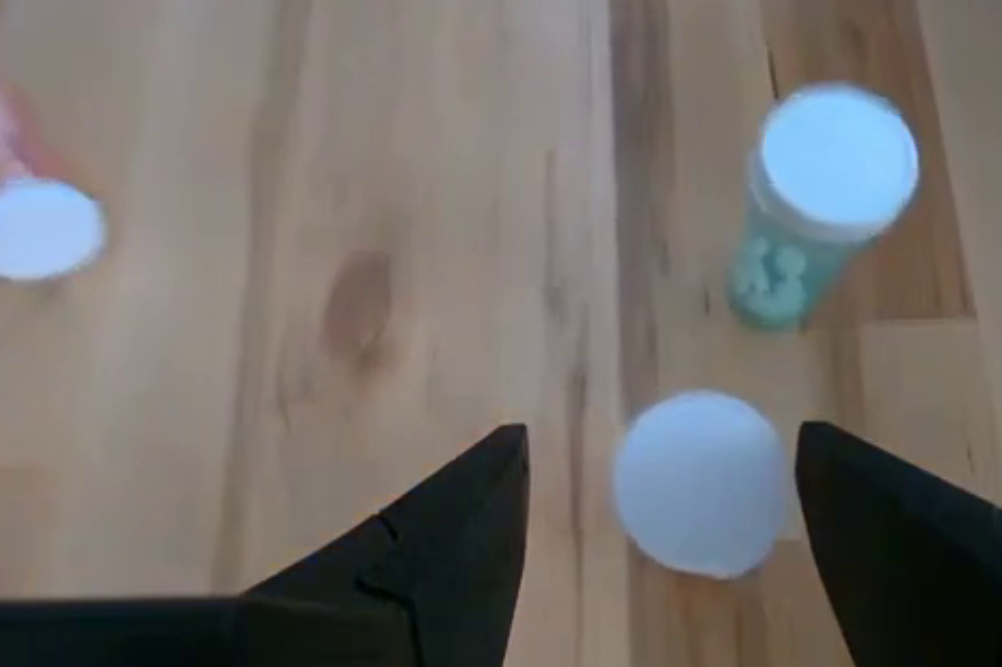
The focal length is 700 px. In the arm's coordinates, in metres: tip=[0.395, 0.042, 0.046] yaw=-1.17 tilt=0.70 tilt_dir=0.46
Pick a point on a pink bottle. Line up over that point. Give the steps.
Pink bottle: pixel (29, 223)
Going straight down, the gripper lands at: (676, 449)
Gap right in the picture ≈ -0.153 m
Gap up in the picture ≈ 0.061 m
Picture right, in the arm's axes = (cos(yaw), sin(yaw)) = (cos(-1.17), sin(-1.17)) = (0.390, -0.921)
Picture up, in the arm's axes = (-sin(yaw), cos(yaw)) = (0.921, 0.390)
Move = gap right × picture right + gap up × picture up = -0.153 × (0.390, -0.921) + 0.061 × (0.921, 0.390) = (-0.003, 0.165) m
New position = tip + move = (0.395, 0.042) + (-0.003, 0.165) = (0.392, 0.207) m
Distance to move = √((-0.003)² + 0.165²) = 0.165 m
Already lined up (within 0.02 m)? 0.165 ≥ 0.02, so no
